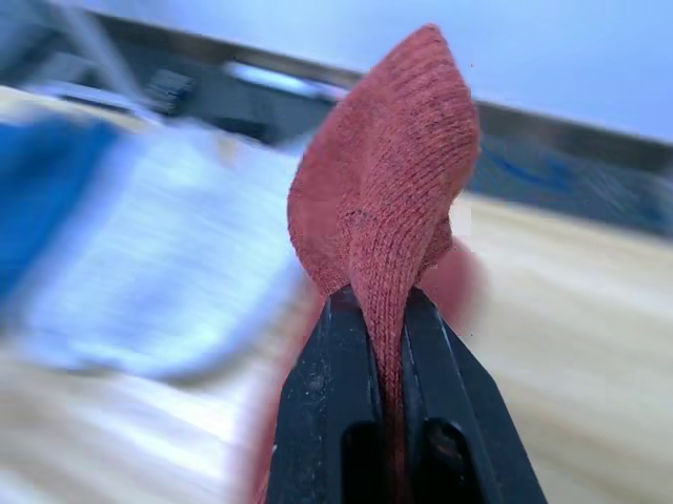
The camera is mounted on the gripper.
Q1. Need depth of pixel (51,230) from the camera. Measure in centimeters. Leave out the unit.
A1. 29.4

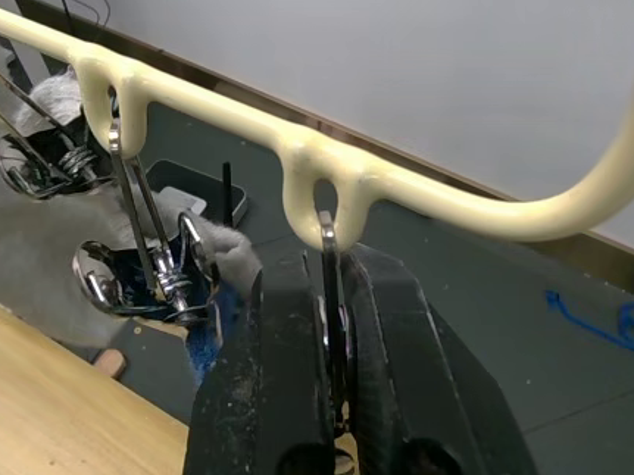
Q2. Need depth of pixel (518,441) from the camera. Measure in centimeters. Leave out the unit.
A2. 6.4

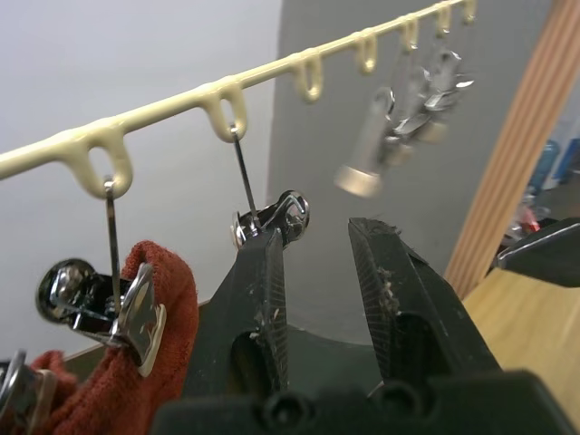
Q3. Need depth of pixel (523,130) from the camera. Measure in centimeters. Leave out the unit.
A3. 35.1

